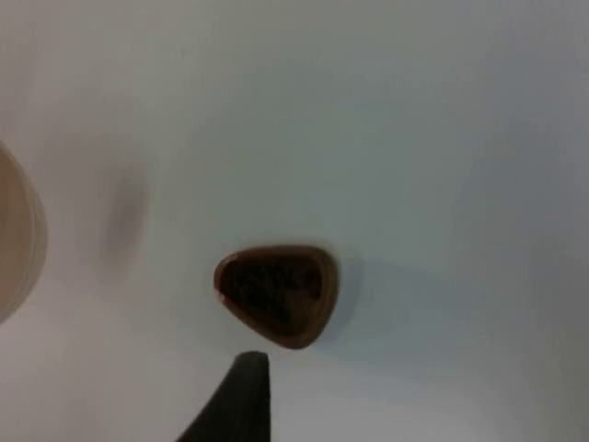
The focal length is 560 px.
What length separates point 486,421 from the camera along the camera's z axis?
371mm

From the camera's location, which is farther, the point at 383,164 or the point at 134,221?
the point at 134,221

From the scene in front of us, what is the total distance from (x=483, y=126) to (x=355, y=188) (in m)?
0.106

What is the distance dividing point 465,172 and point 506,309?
10.6 cm

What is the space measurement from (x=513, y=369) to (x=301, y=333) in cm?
14.4

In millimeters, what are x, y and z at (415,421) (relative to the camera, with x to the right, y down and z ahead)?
(83, 125, 383)

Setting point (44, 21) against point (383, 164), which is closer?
point (383, 164)

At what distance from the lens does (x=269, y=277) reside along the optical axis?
1.411 ft

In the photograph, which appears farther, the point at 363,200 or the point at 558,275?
the point at 363,200

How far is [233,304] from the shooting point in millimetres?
422

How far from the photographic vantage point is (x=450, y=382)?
1.259 ft

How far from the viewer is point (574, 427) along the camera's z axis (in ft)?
1.168

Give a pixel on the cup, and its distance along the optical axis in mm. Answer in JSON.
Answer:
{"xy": [276, 293], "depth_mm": 433}

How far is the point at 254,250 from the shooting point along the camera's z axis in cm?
42.9

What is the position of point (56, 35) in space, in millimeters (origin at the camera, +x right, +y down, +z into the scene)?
(-241, -205, 576)

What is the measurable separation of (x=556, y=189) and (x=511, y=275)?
70 mm

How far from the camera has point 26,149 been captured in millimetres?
543

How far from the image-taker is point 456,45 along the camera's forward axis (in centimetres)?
45.4
